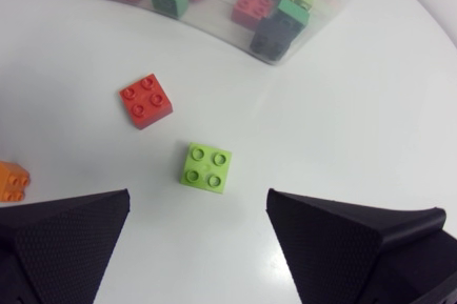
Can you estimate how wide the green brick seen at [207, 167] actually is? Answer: About 3.1 centimeters
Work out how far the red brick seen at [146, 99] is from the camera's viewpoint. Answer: About 17.9 centimeters
